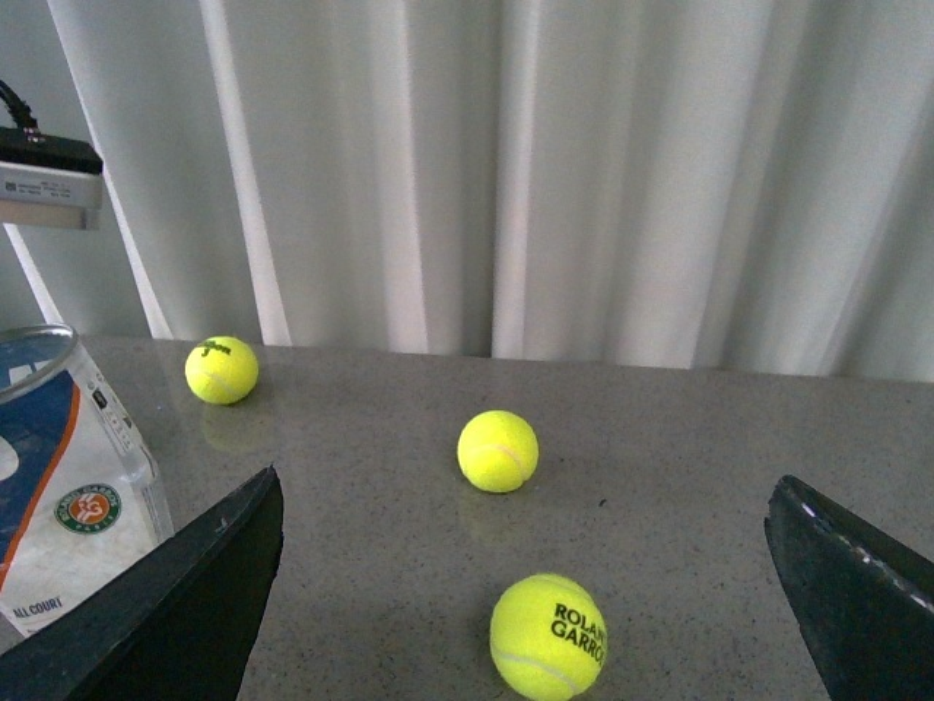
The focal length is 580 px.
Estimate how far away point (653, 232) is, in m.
0.612
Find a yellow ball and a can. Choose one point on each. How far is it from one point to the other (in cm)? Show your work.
Yellow ball: at (546, 627), depth ≈ 32.0 cm
Can: at (82, 495), depth ≈ 25.3 cm
Difference in the image plane ≈ 23.1 cm
Depth difference = 32.0 - 25.3 = 6.7 cm
Total distance = sqrt(difference in the image plane^2 + depth difference^2) = sqrt(23.1^2 + 6.7^2) = 24.1 cm
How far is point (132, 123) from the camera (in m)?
0.582
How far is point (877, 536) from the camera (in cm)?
8.1
